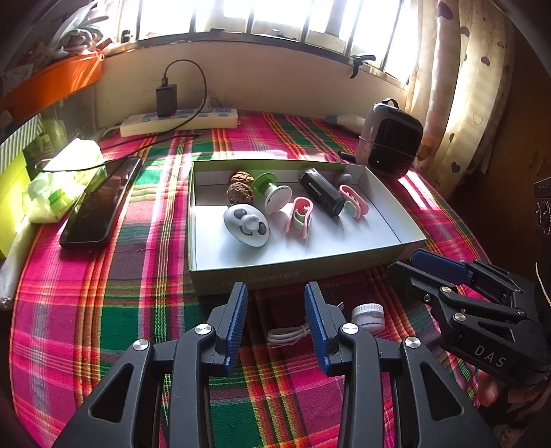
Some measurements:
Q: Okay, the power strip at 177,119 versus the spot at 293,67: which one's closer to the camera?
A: the power strip at 177,119
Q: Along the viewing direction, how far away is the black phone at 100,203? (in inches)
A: 7.6 inches
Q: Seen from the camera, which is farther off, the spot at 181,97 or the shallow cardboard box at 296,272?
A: the spot at 181,97
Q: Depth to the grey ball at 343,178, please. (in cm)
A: 27.2 centimeters
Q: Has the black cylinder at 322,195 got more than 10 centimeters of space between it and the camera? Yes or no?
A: yes
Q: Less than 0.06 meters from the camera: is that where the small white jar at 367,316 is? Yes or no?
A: no
